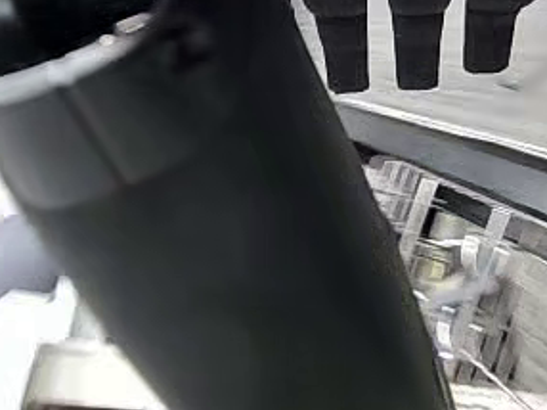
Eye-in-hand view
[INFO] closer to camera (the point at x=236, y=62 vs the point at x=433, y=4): the point at x=236, y=62
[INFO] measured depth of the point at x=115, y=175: 0.054 m
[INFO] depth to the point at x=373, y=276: 0.070 m
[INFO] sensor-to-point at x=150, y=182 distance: 0.055 m
